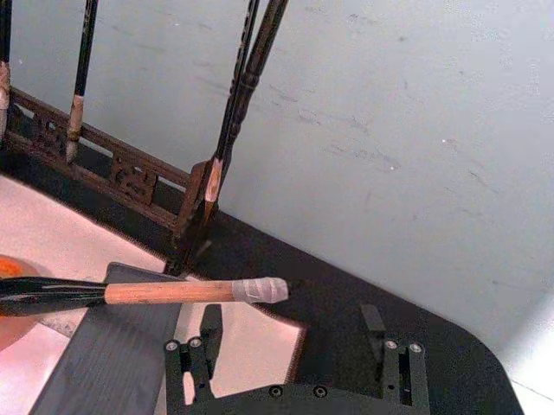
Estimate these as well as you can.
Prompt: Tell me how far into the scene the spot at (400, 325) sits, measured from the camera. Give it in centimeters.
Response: ~40.3 centimeters

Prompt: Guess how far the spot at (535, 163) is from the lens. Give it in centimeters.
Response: ~36.8 centimeters

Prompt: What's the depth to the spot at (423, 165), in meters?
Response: ~0.401 meters

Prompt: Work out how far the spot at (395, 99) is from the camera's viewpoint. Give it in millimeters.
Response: ~384 millimeters

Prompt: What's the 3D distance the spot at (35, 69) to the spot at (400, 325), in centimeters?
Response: ~61.7 centimeters

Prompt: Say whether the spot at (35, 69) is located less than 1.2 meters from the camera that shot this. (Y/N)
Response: Y

